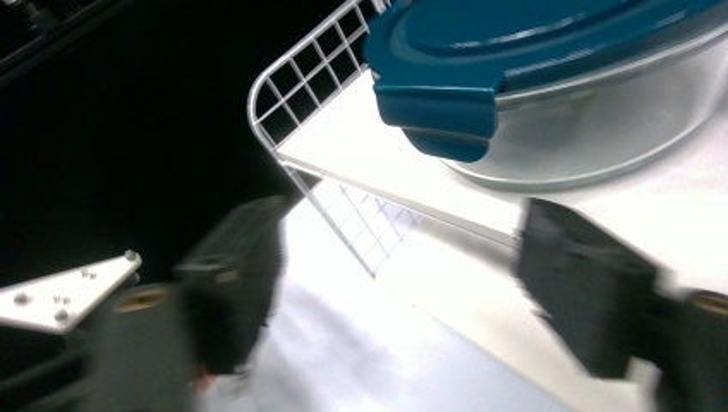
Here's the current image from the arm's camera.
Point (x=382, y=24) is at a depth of 18 cm.
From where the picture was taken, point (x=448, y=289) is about 36 cm away.
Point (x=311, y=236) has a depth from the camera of 53 cm.
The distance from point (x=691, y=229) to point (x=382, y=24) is 15 cm.
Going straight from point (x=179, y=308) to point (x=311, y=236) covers 46 cm.
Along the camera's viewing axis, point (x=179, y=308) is 7 cm out.
